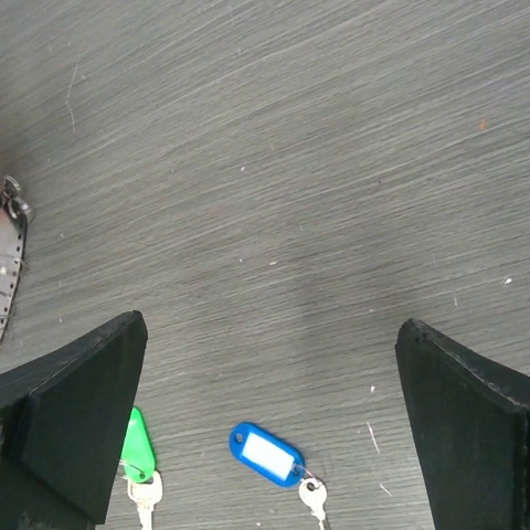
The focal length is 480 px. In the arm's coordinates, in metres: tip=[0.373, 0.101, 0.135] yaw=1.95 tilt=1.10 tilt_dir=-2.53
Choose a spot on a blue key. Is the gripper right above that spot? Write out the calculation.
Blue key: at (258, 449)
Spot straight below the gripper: (364, 340)
Gap right in the picture ~ -0.063 m
Gap up in the picture ~ -0.061 m
Picture right, in the arm's axes = (cos(yaw), sin(yaw)) = (cos(1.95), sin(1.95)) = (-0.370, 0.929)
Picture up, in the arm's axes = (-sin(yaw), cos(yaw)) = (-0.929, -0.370)
Move = gap right * picture right + gap up * picture up = -0.063 * (-0.370, 0.929) + (-0.061) * (-0.929, -0.370) = (0.080, -0.036) m
Goal = tip + move = (0.373, 0.101) + (0.080, -0.036) = (0.453, 0.065) m
Distance to move = sqrt(0.080**2 + (-0.036)**2) = 0.088 m
Lined up (within 0.02 m)? 0.088 >= 0.02, so no
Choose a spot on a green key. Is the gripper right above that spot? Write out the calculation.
Green key: at (138, 463)
Spot straight below the gripper: (364, 340)
Gap right in the picture ~ -0.147 m
Gap up in the picture ~ -0.075 m
Picture right, in the arm's axes = (cos(yaw), sin(yaw)) = (cos(1.95), sin(1.95)) = (-0.370, 0.929)
Picture up, in the arm's axes = (-sin(yaw), cos(yaw)) = (-0.929, -0.370)
Move = gap right * picture right + gap up * picture up = -0.147 * (-0.370, 0.929) + (-0.075) * (-0.929, -0.370) = (0.124, -0.109) m
Goal = tip + move = (0.373, 0.101) + (0.124, -0.109) = (0.497, -0.008) m
Distance to move = sqrt(0.124**2 + (-0.109)**2) = 0.165 m
Lined up (within 0.02 m)? 0.165 >= 0.02, so no
